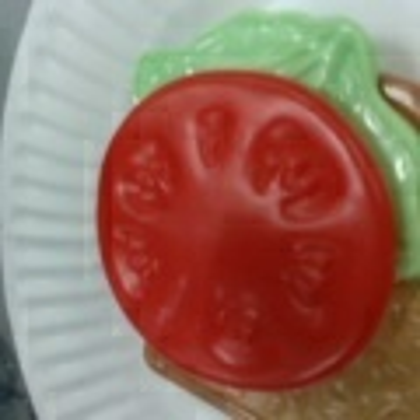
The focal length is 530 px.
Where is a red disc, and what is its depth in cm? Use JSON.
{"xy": [246, 232], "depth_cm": 10.5}
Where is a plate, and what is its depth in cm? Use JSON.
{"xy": [71, 89], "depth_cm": 13.9}
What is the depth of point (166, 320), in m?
0.12
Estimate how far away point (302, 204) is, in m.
0.10
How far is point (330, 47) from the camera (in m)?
0.10
